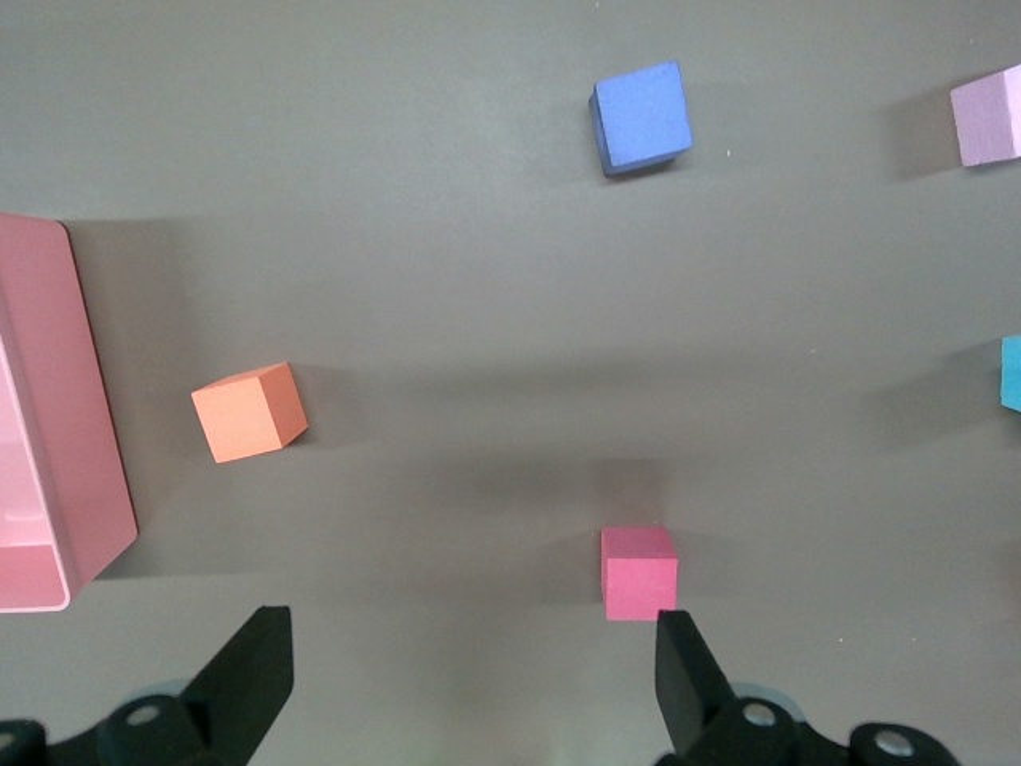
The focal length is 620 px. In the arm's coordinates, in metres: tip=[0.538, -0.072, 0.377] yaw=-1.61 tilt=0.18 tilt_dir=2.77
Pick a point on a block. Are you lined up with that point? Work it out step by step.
Block: at (640, 107)
Where the gripper would land: (529, 346)
Error right in the picture ≈ 0.083 m
Error up in the picture ≈ 0.179 m
Picture right, in the arm's axes = (cos(yaw), sin(yaw)) = (cos(-1.61), sin(-1.61)) = (-0.039, -0.999)
Picture up, in the arm's axes = (-sin(yaw), cos(yaw)) = (0.999, -0.039)
Move = error right × picture right + error up × picture up = 0.083 × (-0.039, -0.999) + 0.179 × (0.999, -0.039) = (0.176, -0.090) m
Target = tip + move = (0.538, -0.072) + (0.176, -0.090) = (0.714, -0.162) m
Distance to move = √(0.176² + (-0.090)²) = 0.198 m
Lined up (within 0.02 m)? 0.198 ≥ 0.02, so no
